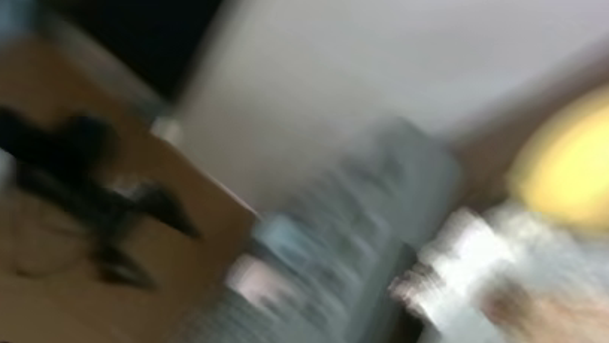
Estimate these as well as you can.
Prompt: At what distance from the camera does point (39,69) appear?
a) 72.9 cm
b) 108.1 cm
Response: b)

Prompt: At what distance from the camera does point (366,164) appear?
a) 74.8 cm
b) 47.4 cm
Response: a)

Prompt: At what distance from the camera does point (217,208) appear?
a) 111.9 cm
b) 26.0 cm
c) 12.5 cm
d) 53.9 cm
Response: a)

